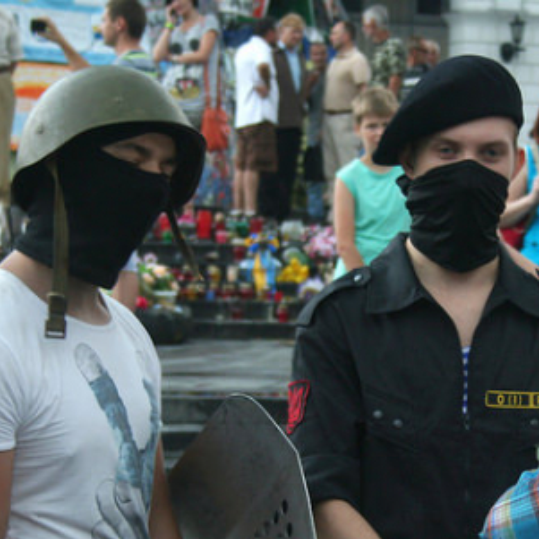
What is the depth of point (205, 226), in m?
13.781
